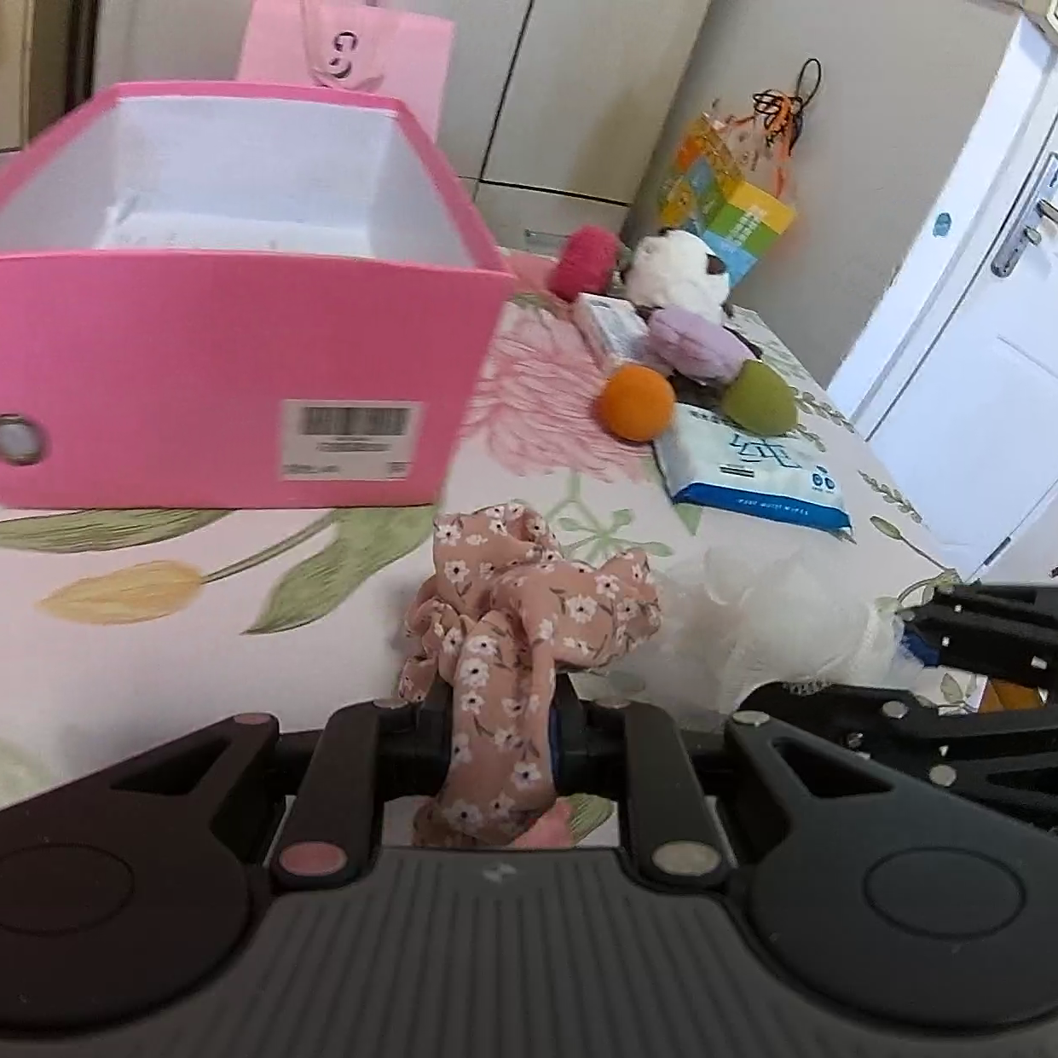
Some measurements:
Were the purple plush at (x=693, y=343) exchanged with an item placed at the very middle of the picture, in which direction, left or right, would the item be carried? Right
Viewing this image upside down (turned, not mirrored), which side of the green sponge is the red plush at (x=589, y=256) on, right or left? Right
Which way in the image would the red plush at (x=589, y=256) need to slide to cover the green sponge, left or right? Right
On a centred gripper, which side is a bumper pad against the purple plush at (x=693, y=343) least needed, left or right? Left
